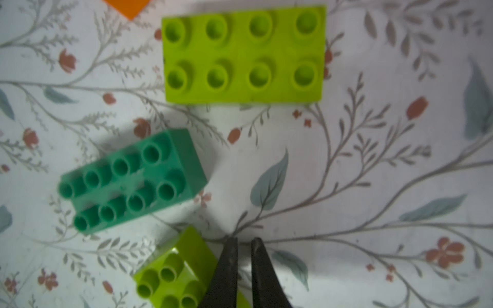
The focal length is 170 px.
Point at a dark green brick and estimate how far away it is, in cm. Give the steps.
Location: (133, 181)
Edge pixels: (72, 204), (198, 156)
Size in pixels = sqrt((198 - 72)^2 + (204 - 156)^2) = 135 px
Actual size: about 6.6 cm
Distance = focal length * actual size / size in pixels = 170 * 6.6 / 135 = 8.3 cm
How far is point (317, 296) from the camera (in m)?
0.097
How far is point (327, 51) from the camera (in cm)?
8.0
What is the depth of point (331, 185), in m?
0.088
